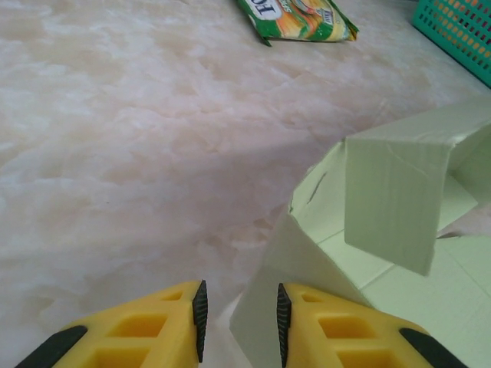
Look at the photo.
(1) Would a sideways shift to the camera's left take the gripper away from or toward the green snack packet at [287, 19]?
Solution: away from
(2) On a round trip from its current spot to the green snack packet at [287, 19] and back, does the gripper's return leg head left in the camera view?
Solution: yes
